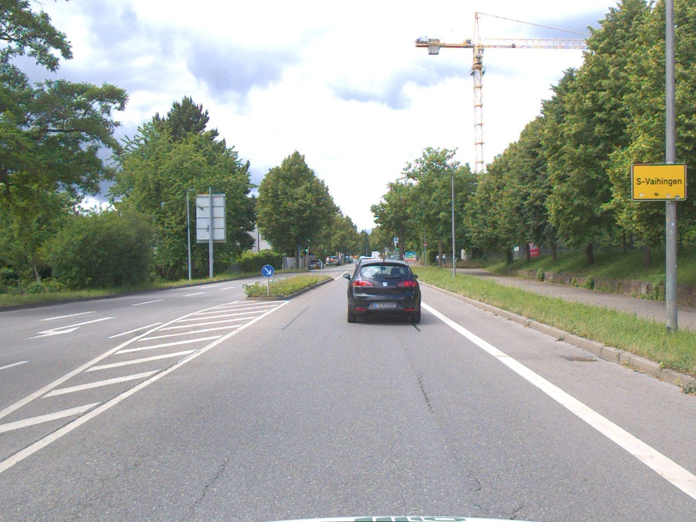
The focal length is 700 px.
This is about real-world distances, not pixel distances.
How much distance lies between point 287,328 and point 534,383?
733cm

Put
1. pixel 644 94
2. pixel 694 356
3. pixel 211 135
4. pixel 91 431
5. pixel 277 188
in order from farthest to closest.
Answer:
pixel 277 188 → pixel 211 135 → pixel 644 94 → pixel 694 356 → pixel 91 431

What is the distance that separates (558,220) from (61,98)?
22217 millimetres

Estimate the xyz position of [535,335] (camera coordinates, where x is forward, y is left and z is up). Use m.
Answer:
(13.39, -3.61, -1.37)

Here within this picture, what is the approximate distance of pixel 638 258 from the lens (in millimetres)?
35520

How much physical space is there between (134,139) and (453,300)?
44.0 m

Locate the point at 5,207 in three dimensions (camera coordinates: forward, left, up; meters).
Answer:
(27.14, 13.00, 1.94)

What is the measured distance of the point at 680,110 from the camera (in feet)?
71.1

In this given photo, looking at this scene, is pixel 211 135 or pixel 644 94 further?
pixel 211 135

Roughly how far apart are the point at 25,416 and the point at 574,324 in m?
9.71

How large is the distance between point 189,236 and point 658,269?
37728mm

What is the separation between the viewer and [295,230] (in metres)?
78.3

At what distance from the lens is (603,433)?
19.6 ft

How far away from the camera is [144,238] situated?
34.1 meters

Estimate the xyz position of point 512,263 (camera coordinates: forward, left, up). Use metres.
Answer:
(63.22, -14.93, -0.24)

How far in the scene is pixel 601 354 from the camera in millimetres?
11040

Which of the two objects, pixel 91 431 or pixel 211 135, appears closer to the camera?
pixel 91 431

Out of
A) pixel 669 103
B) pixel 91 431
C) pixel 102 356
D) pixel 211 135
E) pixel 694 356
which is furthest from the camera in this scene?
pixel 211 135

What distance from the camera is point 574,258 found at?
153 ft

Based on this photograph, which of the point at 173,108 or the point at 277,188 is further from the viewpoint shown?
the point at 277,188

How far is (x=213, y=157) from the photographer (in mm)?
62956

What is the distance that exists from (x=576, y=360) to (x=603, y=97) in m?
23.9

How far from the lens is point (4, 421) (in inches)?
257
